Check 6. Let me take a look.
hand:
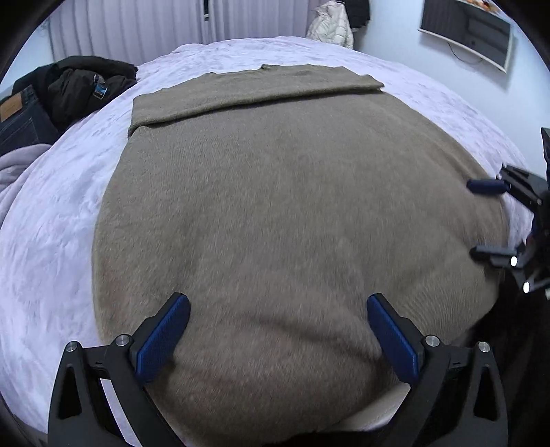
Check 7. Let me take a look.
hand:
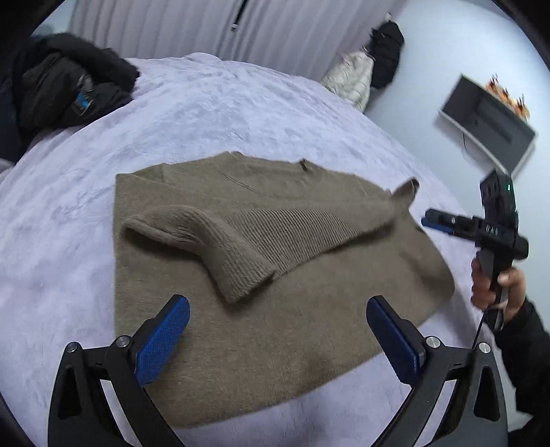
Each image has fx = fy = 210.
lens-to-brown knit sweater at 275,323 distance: 0.161 m
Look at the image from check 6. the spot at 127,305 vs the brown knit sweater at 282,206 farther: The brown knit sweater at 282,206
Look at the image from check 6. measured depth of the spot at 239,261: 0.108 m
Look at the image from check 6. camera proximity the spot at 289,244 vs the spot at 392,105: The spot at 289,244
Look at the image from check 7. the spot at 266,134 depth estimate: 0.383 m
